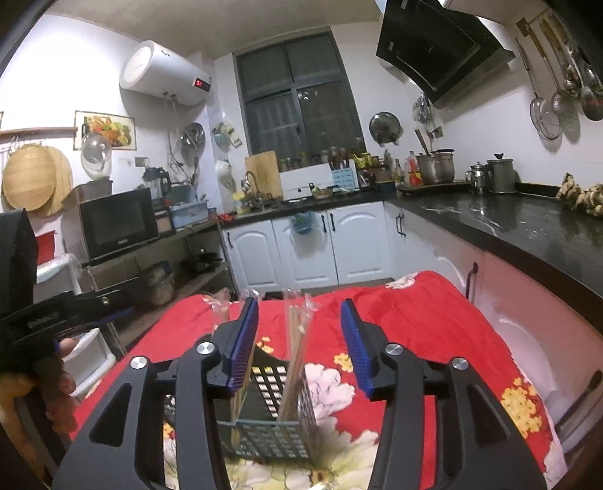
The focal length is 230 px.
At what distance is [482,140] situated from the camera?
2.792ft

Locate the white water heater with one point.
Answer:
(165, 75)

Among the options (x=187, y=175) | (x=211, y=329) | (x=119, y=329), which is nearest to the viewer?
(x=211, y=329)

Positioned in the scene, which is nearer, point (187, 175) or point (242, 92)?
point (187, 175)

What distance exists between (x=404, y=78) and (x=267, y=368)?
8.050 ft

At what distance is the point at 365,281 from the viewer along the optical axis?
1.69m

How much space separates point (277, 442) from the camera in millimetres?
167

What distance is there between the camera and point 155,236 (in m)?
0.97

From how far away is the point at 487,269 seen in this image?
0.35 m

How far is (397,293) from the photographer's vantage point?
1.636 feet

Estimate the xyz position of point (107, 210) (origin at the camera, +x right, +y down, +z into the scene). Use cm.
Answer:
(-85.0, -16.4, 75.1)

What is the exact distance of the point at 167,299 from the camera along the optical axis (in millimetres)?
1118

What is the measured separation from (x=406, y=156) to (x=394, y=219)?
3.096 ft

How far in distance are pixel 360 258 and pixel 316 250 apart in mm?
327

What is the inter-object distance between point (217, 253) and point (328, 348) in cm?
156.2

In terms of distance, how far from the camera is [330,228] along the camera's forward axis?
162.5cm

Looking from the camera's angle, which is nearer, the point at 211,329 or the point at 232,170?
the point at 211,329

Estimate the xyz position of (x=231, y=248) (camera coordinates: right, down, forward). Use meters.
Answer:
(-0.551, 0.011, 1.809)
